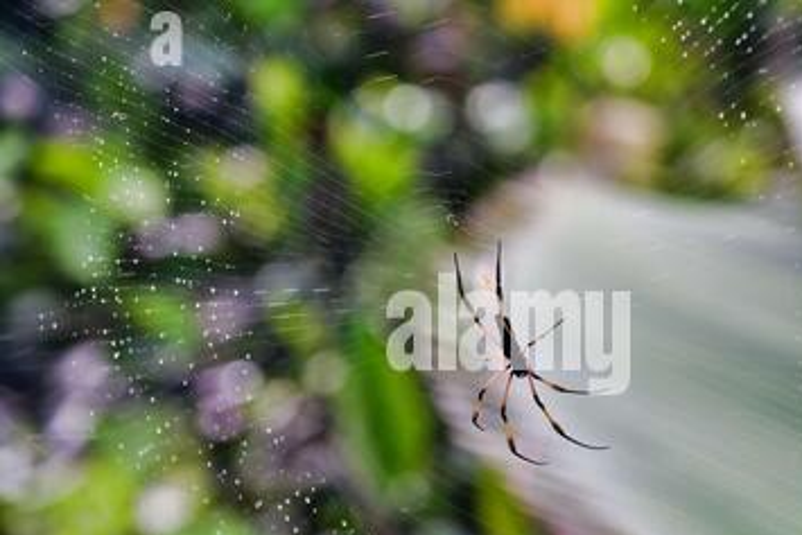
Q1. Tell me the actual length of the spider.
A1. Approx. 4.0 inches.

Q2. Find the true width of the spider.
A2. Approx. 2.0 inches.

